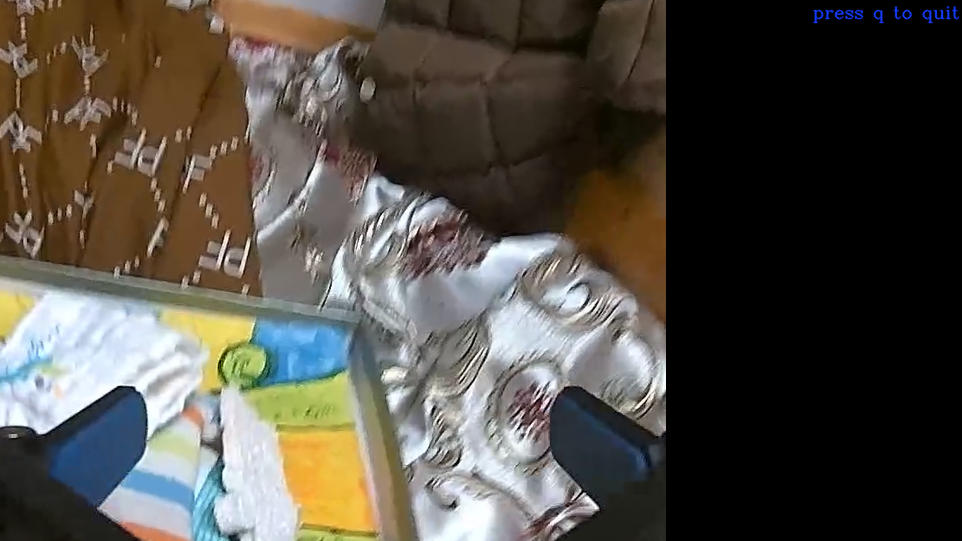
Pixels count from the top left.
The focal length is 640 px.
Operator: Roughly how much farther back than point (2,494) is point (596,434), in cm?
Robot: 3.1
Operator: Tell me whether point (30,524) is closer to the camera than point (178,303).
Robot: Yes
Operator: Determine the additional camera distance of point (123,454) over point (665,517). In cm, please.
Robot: 5.0
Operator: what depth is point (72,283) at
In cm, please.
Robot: 36.5
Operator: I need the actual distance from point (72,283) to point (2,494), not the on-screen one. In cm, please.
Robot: 31.4
